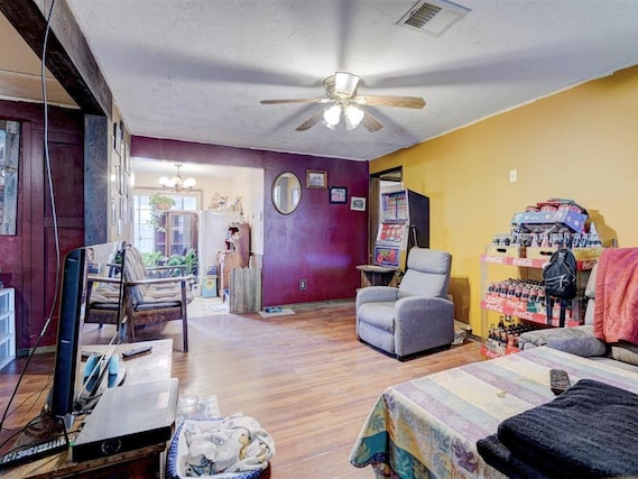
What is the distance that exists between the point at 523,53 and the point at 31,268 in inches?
172

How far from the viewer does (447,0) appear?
5.44ft

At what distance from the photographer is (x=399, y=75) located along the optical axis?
248cm

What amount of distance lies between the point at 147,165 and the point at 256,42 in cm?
500

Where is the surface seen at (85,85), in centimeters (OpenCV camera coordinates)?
(-148, -98, 213)

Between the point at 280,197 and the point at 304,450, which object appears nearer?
the point at 304,450

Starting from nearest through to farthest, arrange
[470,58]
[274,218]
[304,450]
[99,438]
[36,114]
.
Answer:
[99,438], [304,450], [470,58], [36,114], [274,218]

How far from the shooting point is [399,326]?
2928 mm

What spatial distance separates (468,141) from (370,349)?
8.19 feet

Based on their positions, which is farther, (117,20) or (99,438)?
(117,20)

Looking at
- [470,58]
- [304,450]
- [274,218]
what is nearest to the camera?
[304,450]

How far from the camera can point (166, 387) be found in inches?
50.4

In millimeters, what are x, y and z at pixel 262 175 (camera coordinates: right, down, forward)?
(-830, -952, 4910)

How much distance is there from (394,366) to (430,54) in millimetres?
2444

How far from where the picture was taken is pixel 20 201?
303cm

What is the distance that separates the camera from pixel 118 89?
2.83 meters

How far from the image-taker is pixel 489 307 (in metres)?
2.75

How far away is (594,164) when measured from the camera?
8.21 feet

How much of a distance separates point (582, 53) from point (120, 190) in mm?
3984

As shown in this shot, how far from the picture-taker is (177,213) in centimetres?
677

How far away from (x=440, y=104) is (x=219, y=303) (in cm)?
425

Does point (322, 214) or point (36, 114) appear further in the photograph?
point (322, 214)

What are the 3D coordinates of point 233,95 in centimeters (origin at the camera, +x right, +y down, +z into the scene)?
(-75, -127, 293)
